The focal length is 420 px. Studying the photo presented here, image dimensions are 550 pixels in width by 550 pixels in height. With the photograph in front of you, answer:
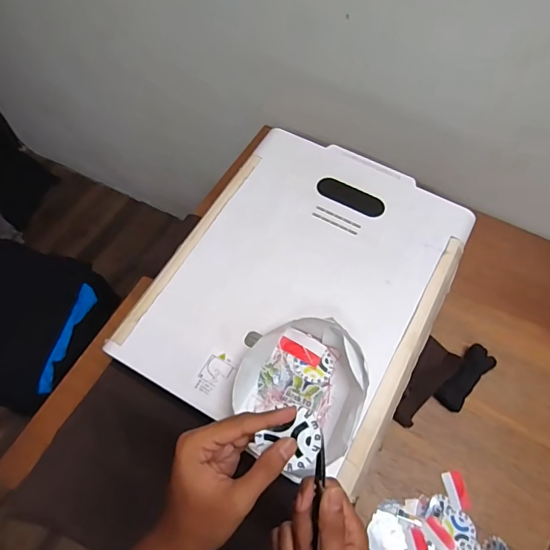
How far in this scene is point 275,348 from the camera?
60.1 centimetres

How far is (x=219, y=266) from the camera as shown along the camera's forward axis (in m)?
0.670

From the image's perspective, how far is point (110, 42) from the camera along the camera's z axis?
5.774 feet

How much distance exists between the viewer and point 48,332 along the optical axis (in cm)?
129.1

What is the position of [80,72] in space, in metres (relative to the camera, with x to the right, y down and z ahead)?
(-0.850, -0.882, 1.837)

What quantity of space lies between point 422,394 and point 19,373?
115.2 centimetres

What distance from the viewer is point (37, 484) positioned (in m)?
0.670

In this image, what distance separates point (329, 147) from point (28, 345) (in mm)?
1067

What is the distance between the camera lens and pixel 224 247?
68.3 cm

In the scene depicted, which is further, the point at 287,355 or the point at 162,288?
the point at 162,288

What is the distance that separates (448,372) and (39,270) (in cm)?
110.9

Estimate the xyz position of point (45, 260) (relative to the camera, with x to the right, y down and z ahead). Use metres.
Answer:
(-0.665, -0.041, 1.219)

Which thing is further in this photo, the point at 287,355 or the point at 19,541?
the point at 19,541

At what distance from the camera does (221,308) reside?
641 millimetres

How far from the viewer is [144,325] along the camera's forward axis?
626 mm

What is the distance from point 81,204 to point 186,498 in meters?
1.873

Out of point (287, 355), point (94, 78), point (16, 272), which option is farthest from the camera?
point (94, 78)

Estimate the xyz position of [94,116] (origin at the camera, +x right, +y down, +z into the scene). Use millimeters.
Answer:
(-838, -737, 1957)

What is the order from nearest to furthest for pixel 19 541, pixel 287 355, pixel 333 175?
pixel 287 355
pixel 333 175
pixel 19 541

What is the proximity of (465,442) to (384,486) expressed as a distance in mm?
162

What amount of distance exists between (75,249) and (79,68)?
0.782 metres

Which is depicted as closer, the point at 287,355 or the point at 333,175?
the point at 287,355

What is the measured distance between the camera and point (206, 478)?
0.338m
